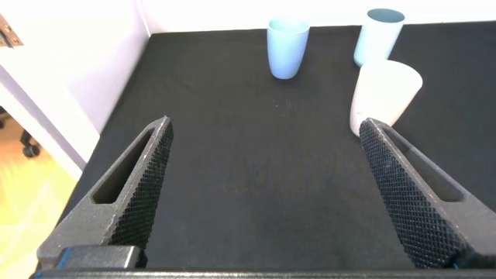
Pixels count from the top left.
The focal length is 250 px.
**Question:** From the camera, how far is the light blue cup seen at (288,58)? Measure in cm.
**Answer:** 46.7 cm

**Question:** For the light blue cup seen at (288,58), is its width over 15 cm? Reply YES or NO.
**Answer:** NO

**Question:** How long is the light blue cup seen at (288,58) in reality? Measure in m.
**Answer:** 0.113 m

